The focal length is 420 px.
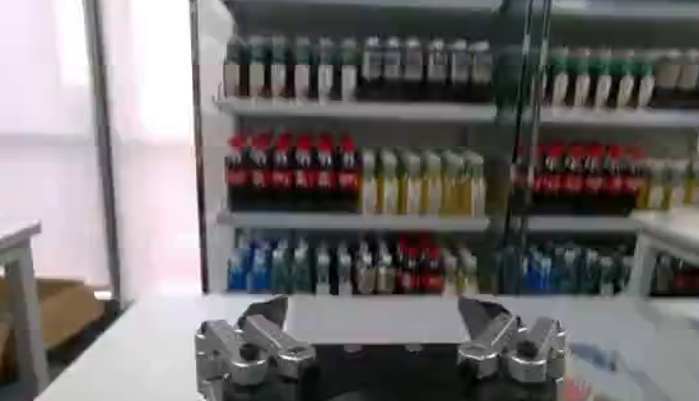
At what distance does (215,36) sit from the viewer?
124.4 cm

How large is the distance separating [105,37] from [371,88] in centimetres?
128.1

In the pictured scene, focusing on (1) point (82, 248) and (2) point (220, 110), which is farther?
(1) point (82, 248)

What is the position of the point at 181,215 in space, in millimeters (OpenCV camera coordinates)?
(-797, 73, 1994)

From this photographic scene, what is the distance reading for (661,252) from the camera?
146.1 centimetres

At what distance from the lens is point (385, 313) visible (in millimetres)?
590

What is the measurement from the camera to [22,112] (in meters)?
1.880

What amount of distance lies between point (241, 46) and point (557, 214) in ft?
3.864

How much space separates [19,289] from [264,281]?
647 mm

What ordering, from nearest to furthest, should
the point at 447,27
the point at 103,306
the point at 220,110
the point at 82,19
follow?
the point at 220,110, the point at 447,27, the point at 82,19, the point at 103,306

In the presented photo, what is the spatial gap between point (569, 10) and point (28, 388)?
1858mm

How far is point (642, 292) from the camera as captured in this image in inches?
49.43

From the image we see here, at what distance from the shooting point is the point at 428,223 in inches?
53.88

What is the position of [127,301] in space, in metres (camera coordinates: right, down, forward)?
(-1.098, 0.499, 2.071)

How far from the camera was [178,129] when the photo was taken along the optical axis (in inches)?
75.37

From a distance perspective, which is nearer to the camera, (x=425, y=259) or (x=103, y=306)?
(x=425, y=259)

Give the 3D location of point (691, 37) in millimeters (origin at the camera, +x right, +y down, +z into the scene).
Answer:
(1346, -639, 1639)

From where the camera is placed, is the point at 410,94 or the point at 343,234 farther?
the point at 343,234

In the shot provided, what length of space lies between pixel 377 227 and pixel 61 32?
1.634m

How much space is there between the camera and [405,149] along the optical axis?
5.074ft

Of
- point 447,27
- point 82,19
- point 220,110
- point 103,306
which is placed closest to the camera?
point 220,110

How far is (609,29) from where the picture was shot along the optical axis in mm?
1531

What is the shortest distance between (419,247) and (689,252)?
2.451 feet
